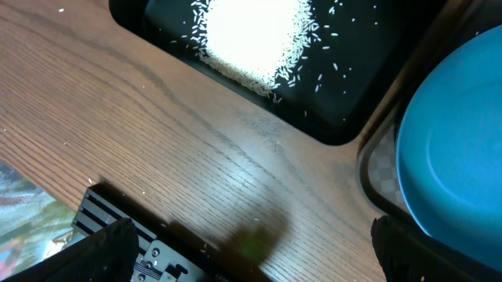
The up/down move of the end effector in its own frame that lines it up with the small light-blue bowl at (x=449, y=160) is 5.0 cm down.
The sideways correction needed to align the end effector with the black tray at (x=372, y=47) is 11.4 cm right.
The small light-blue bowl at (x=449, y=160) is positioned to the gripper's right.
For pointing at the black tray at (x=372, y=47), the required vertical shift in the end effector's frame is up.
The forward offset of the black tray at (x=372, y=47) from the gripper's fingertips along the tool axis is 18.7 cm.
